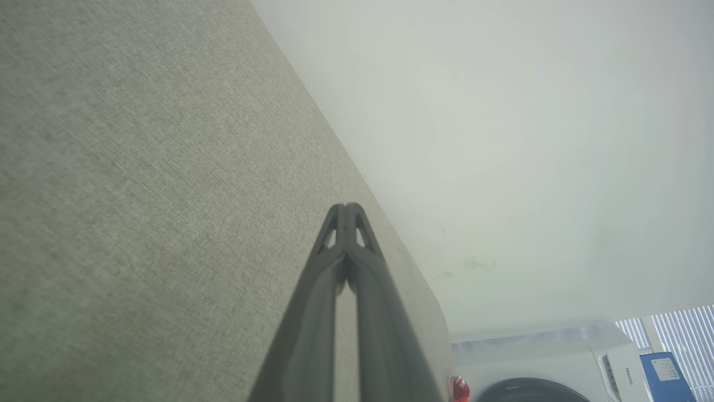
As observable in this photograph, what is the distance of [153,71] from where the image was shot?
180 mm

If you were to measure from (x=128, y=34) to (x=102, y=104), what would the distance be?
0.203ft

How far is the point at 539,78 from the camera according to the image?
52.9cm

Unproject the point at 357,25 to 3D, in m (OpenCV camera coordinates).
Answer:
(0.006, -0.307, 0.516)

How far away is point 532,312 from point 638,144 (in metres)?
0.69

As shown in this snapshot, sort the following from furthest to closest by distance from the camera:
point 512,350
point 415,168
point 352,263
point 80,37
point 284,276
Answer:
point 512,350
point 415,168
point 284,276
point 80,37
point 352,263

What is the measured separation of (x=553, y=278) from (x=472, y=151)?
568 mm

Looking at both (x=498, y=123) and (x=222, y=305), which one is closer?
(x=222, y=305)

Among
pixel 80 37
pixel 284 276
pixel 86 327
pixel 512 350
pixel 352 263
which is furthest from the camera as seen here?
pixel 512 350

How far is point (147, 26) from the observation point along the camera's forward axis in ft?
0.62

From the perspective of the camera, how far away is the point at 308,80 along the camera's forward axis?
0.58 metres

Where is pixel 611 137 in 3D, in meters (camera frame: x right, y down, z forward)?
(0.557, -0.112, 0.576)

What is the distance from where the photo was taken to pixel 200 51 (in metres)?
0.23

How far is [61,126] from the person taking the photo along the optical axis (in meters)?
0.13

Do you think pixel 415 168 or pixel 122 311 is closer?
pixel 122 311

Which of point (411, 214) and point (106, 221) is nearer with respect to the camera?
point (106, 221)

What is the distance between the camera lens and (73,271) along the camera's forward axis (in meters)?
0.11

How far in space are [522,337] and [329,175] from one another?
3.748 ft

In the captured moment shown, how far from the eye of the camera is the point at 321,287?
0.07 metres

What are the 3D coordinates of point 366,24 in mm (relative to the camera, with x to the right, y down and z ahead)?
(22, -308, 512)

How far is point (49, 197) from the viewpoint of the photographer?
0.374 feet

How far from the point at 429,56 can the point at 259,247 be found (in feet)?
1.63

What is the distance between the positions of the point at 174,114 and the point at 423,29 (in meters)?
0.48
